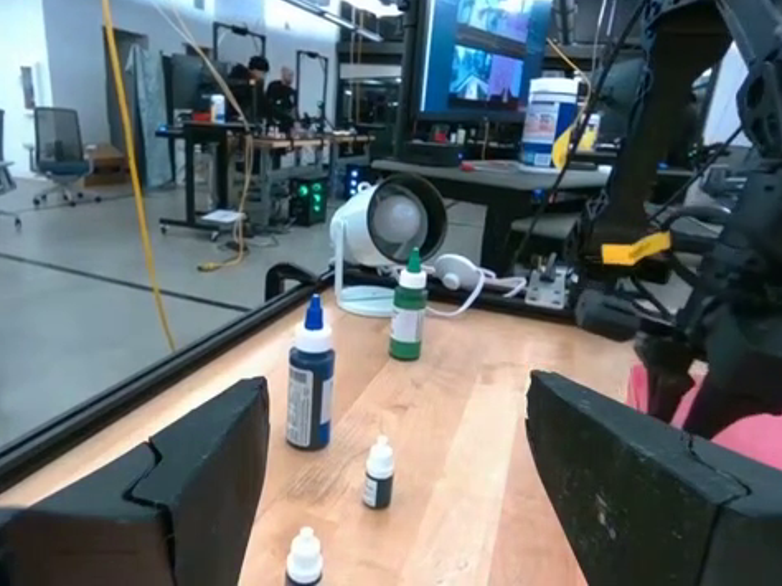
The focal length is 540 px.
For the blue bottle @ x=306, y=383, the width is three centimetres.
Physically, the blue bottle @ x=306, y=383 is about twelve centimetres in length.
